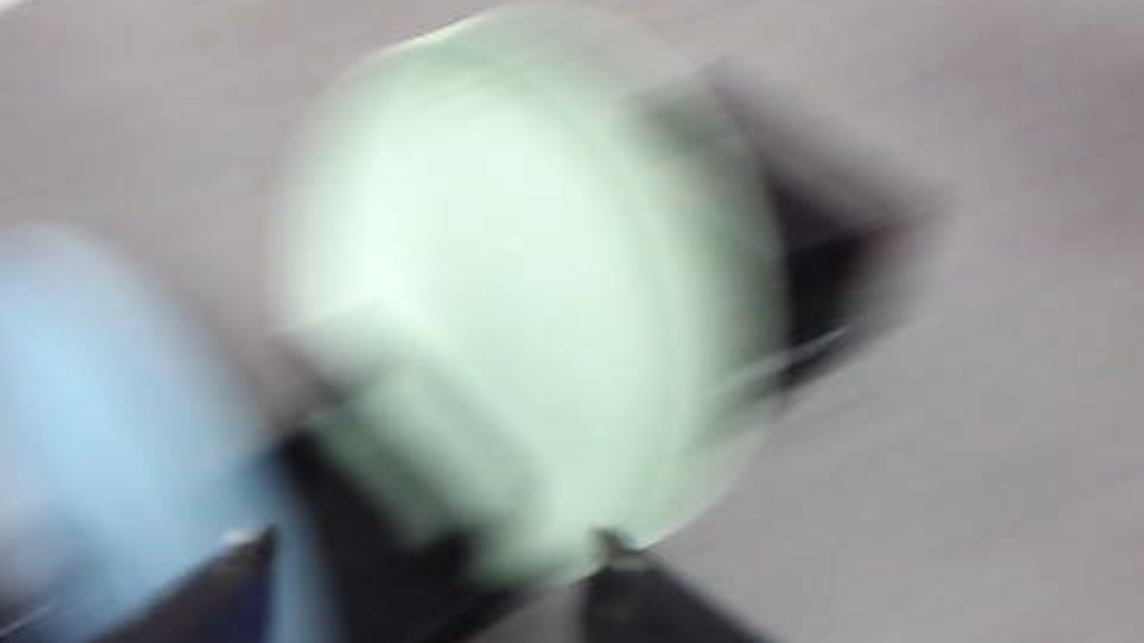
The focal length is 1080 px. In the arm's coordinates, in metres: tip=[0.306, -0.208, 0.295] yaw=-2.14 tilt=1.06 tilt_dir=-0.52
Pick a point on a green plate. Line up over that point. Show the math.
Green plate: pixel (527, 275)
Going straight down, the gripper lands: below the picture
Gap right in the picture ≈ 0.021 m
Gap up in the picture ≈ 0.221 m
Picture right, in the arm's axes = (cos(yaw), sin(yaw)) = (cos(-2.14), sin(-2.14)) = (-0.539, -0.842)
Picture up, in the arm's axes = (-sin(yaw), cos(yaw)) = (0.842, -0.539)
Move = gap right × picture right + gap up × picture up = 0.021 × (-0.539, -0.842) + 0.221 × (0.842, -0.539) = (0.175, -0.137) m
Goal = tip + move = (0.306, -0.208) + (0.175, -0.137) = (0.481, -0.345) m
Distance to move = √(0.175² + (-0.137)²) = 0.222 m
Already lined up (within 0.02 m)? 0.222 ≥ 0.02, so no
